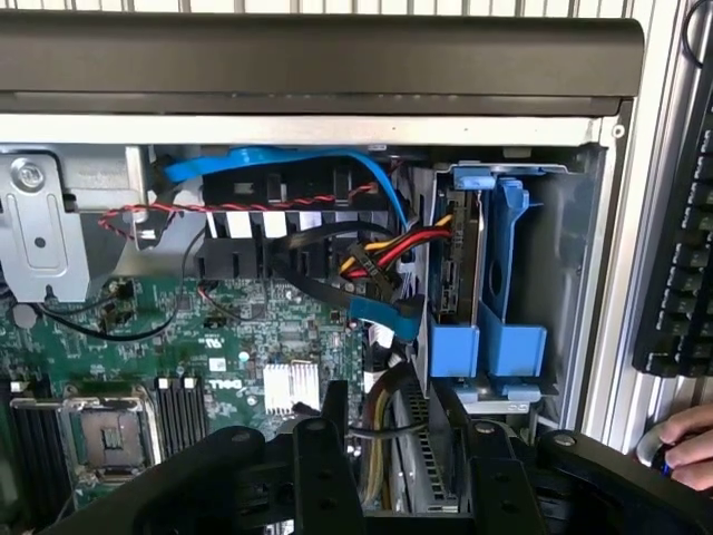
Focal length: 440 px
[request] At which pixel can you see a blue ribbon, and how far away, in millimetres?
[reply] column 259, row 156, 180 millimeters
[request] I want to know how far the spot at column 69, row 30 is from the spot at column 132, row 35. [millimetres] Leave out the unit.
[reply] 23
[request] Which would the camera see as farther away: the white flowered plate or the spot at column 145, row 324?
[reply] no white flowered plate visible
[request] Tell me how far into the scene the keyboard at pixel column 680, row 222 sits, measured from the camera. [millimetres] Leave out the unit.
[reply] 341
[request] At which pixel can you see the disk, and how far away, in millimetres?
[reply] column 455, row 268, 207 millimeters
